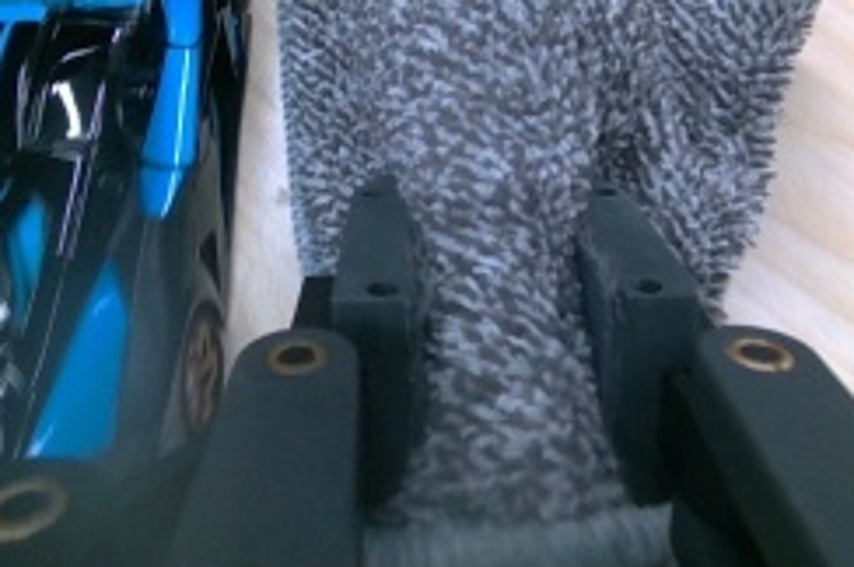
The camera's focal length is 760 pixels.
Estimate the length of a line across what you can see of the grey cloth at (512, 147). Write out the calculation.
Physical span ≈ 7.4 cm
Edges: (288, 147), (771, 147)
Apparent span = 771 - 288 = 483 px
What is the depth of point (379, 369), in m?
0.075
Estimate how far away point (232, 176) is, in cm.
15.2
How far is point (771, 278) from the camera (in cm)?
13.9
